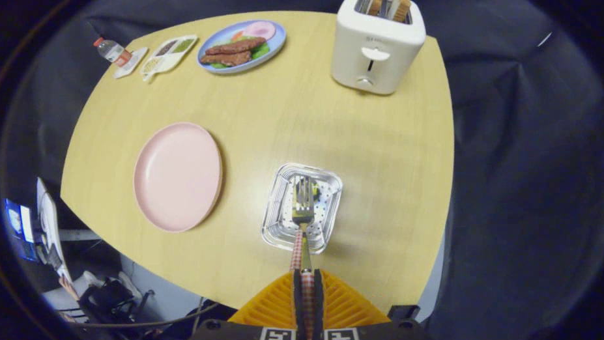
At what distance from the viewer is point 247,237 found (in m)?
0.314

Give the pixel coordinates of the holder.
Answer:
[278, 200]

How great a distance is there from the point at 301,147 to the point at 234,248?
0.221 metres

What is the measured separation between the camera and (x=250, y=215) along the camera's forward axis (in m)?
0.322

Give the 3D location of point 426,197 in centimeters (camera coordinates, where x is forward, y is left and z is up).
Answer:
(31.0, -21.1, -5.0)

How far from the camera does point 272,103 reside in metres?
0.364

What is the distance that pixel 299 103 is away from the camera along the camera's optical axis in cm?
36.1

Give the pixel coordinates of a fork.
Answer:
(302, 216)

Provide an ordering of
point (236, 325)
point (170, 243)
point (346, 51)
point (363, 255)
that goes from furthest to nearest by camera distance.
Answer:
point (170, 243)
point (363, 255)
point (346, 51)
point (236, 325)

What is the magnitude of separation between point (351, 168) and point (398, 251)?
17.6cm

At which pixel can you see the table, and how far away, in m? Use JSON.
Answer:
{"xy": [348, 157], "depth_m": 0.335}

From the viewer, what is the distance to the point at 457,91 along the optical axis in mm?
603

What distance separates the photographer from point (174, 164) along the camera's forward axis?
34.1 cm

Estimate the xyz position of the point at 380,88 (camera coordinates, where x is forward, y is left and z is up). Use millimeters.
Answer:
(326, -134, 166)

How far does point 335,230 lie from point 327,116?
218 mm

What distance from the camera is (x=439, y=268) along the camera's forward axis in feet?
2.702

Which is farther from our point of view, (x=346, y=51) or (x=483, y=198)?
(x=483, y=198)

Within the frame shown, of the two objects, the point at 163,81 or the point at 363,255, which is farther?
the point at 163,81

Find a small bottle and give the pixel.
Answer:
(111, 51)

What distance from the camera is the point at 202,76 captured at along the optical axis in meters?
0.389

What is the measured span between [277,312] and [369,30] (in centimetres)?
32.2
